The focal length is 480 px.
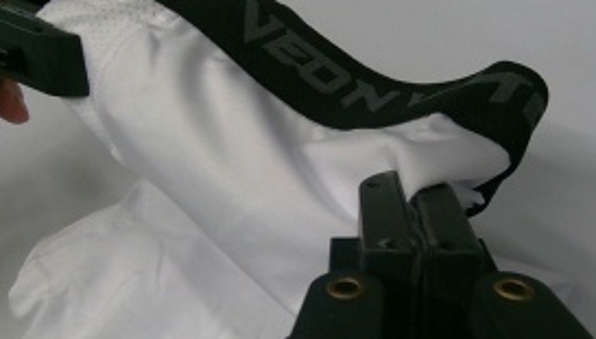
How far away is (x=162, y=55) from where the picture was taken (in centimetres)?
15.6

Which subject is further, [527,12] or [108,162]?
[108,162]

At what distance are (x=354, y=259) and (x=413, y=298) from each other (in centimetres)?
1.3

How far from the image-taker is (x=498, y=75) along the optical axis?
4.41 inches

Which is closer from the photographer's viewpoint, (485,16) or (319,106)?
(319,106)

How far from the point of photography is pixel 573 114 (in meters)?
0.18

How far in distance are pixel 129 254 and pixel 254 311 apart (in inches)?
3.16

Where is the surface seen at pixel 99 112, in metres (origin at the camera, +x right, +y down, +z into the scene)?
(-0.068, -0.020, 0.174)

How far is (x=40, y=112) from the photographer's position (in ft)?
1.33

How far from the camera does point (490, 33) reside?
231 millimetres

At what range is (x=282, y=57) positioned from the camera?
16.4cm

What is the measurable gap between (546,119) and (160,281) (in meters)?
0.19

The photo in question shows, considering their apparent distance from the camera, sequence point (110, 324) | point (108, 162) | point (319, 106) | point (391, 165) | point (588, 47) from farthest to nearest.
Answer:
point (108, 162) → point (110, 324) → point (588, 47) → point (319, 106) → point (391, 165)

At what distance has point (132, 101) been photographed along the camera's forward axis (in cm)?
15.7

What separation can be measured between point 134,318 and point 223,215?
121 millimetres

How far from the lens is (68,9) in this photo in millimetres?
174

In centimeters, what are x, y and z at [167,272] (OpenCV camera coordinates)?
(-6.0, 4.8, 22.9)

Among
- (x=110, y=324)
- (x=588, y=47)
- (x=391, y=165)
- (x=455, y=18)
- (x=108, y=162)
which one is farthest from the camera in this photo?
(x=108, y=162)

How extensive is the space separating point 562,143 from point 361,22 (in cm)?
14.3

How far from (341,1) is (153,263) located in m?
0.19

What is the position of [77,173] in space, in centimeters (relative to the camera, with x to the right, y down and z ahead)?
(-14.2, 0.3, 32.6)

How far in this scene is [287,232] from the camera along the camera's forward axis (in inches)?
4.63

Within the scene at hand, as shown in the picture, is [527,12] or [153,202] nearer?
[527,12]
